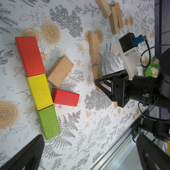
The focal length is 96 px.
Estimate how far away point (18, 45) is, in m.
0.150
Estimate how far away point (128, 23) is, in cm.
39.4
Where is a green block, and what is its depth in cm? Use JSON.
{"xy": [48, 121], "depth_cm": 18.6}
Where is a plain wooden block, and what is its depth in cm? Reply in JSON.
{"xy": [59, 71], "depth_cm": 19.4}
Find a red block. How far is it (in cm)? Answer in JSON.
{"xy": [29, 56], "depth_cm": 16.0}
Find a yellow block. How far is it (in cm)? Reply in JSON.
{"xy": [39, 91], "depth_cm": 17.3}
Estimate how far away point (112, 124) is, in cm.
36.9
